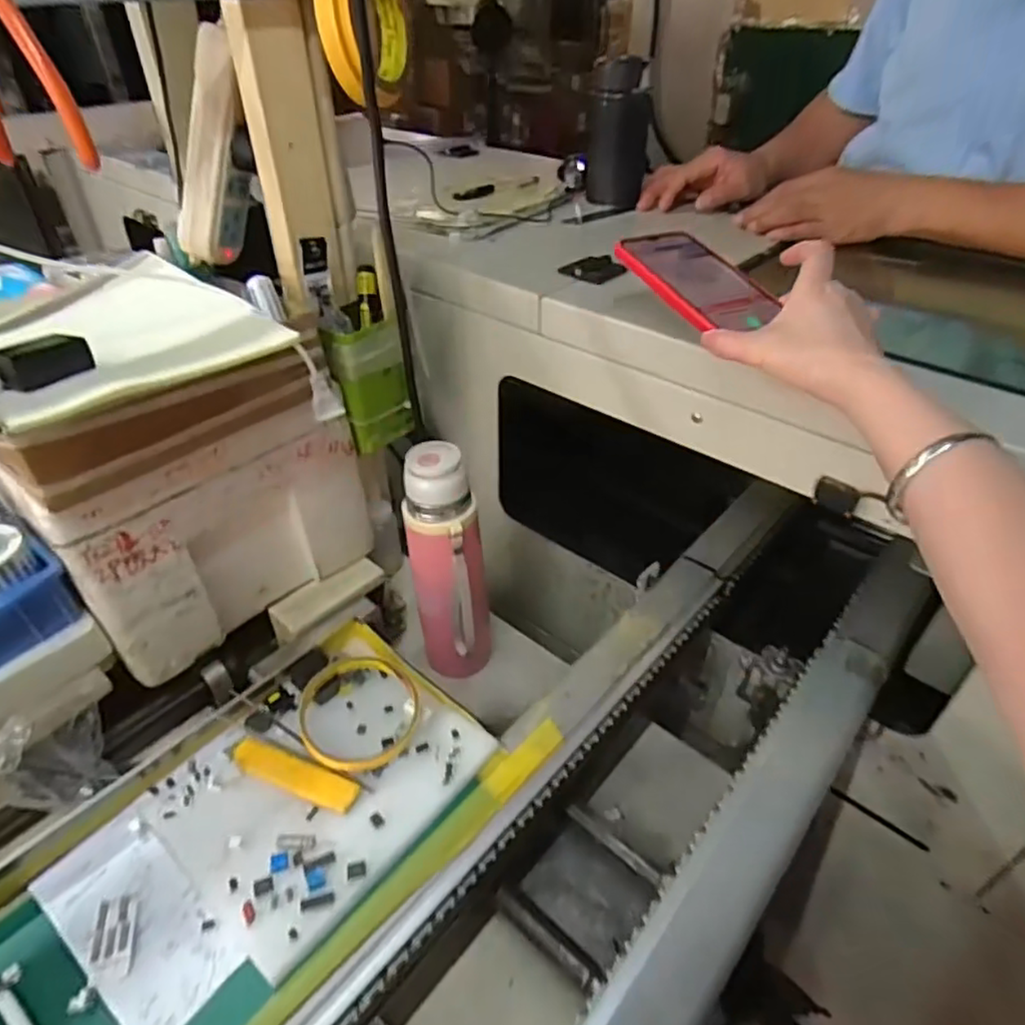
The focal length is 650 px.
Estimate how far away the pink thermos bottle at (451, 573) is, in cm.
59.0
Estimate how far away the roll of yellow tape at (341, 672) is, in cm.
47.3
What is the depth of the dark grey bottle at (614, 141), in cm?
79.8
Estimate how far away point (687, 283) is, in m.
0.495
